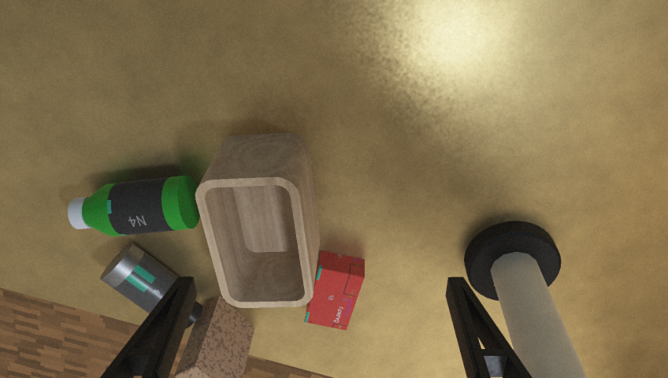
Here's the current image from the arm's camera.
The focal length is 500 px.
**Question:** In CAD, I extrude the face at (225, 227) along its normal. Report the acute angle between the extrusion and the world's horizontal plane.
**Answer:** 0 deg

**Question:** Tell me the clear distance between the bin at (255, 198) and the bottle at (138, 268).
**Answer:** 75 mm

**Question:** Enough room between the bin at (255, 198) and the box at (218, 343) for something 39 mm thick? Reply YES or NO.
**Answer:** YES

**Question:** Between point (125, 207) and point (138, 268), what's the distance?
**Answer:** 82 mm

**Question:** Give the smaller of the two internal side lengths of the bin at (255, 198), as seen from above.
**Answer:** 68 mm

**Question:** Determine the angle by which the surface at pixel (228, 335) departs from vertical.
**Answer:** 0 deg

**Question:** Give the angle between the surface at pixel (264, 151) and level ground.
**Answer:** 90 deg

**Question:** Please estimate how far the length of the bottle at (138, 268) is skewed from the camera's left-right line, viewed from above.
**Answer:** 48 deg

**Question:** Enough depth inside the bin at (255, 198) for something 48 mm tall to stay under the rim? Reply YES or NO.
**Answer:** YES

